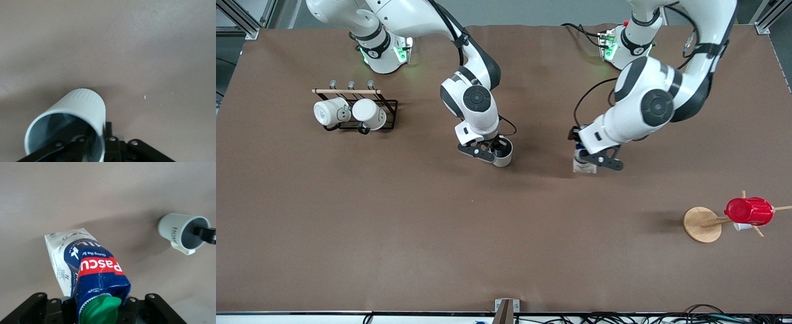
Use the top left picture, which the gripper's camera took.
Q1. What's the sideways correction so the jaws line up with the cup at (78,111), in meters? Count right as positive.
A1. -0.019

